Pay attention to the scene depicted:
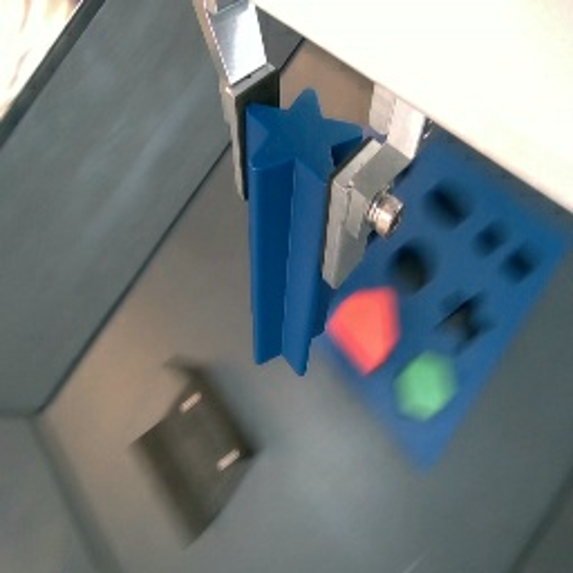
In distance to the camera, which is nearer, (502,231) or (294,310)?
(294,310)

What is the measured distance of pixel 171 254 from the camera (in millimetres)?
520

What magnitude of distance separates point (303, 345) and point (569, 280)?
14.99 inches

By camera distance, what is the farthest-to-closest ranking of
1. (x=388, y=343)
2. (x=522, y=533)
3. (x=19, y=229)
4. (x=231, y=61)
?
(x=19, y=229)
(x=522, y=533)
(x=388, y=343)
(x=231, y=61)

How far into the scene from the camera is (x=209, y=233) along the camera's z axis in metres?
0.510

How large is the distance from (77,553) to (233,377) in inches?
10.40

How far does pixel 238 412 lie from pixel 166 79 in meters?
0.356

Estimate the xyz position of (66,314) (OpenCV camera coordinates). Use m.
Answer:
(-0.311, 0.031, 0.504)

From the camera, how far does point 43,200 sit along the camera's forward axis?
1.533 ft

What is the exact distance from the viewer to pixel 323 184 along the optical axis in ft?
0.369

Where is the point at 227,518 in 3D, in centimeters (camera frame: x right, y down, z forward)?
(-6.5, 21.4, 42.8)

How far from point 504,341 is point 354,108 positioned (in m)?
0.295

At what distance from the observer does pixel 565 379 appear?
1.204 ft

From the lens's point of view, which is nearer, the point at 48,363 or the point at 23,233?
the point at 23,233

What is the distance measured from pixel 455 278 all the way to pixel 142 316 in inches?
16.38

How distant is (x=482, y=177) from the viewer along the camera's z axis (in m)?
0.379

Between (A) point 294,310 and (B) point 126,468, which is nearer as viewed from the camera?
(A) point 294,310

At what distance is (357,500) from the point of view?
0.395 m

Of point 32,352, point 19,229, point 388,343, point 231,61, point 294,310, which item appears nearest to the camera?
point 231,61

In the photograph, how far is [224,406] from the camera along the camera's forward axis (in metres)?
0.444

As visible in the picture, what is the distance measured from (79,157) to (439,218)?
472mm

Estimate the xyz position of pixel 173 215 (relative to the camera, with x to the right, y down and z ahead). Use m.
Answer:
(-0.159, -0.079, 0.522)

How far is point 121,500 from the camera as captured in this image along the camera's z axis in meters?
0.467
